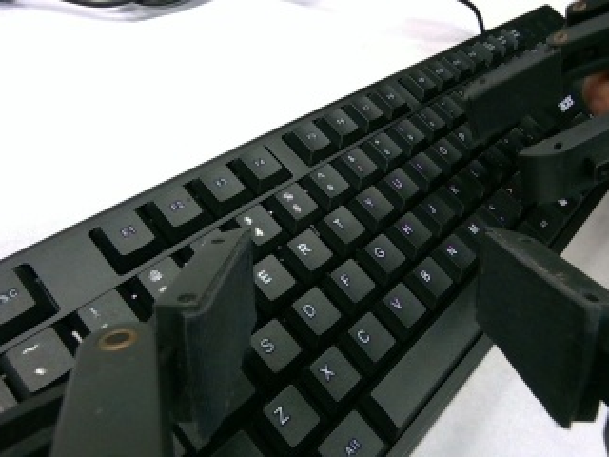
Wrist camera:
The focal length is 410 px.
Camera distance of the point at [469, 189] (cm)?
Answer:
About 19.1 centimetres.
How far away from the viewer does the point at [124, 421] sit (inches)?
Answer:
About 2.1 inches.
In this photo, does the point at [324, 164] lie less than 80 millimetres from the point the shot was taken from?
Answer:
No.
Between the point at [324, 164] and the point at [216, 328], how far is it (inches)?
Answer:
About 4.5 inches.
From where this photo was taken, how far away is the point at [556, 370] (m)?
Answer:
About 0.070 metres.
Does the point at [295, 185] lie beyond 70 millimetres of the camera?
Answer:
Yes.
